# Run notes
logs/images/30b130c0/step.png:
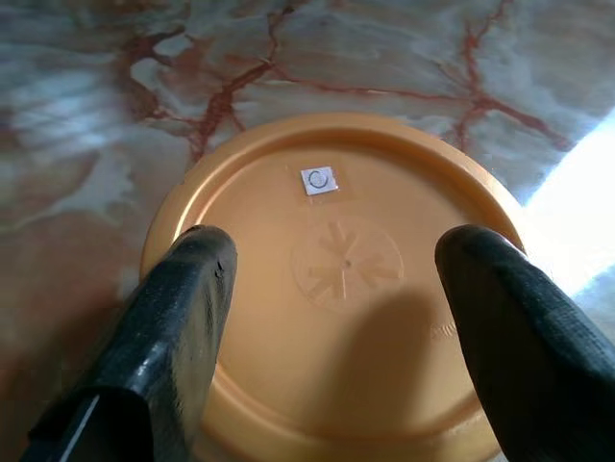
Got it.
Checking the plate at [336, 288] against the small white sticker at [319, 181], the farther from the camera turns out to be the small white sticker.
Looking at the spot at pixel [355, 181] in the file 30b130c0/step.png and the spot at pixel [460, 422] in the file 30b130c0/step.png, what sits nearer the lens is the spot at pixel [460, 422] in the file 30b130c0/step.png.
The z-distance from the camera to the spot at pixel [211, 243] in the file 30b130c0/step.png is 8.9 cm.
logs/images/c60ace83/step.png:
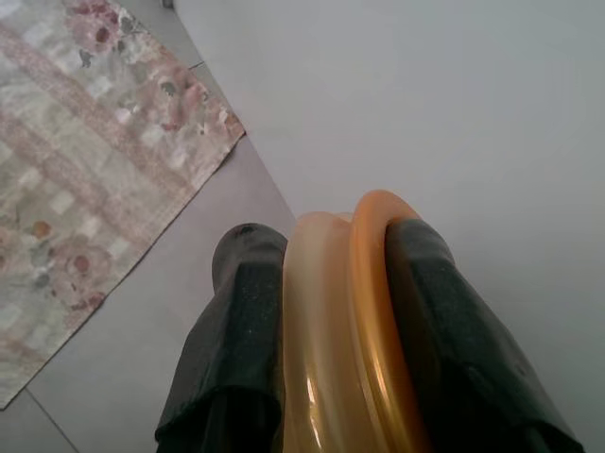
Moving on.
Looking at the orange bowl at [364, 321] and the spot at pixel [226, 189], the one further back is the spot at pixel [226, 189].
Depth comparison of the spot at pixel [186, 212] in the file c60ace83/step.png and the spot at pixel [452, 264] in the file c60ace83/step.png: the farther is the spot at pixel [186, 212] in the file c60ace83/step.png.
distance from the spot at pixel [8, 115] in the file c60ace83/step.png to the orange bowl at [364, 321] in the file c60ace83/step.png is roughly 66.7 cm
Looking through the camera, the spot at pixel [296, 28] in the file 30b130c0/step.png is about 30.1 cm away.
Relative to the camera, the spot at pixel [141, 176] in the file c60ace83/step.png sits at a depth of 59.9 cm.
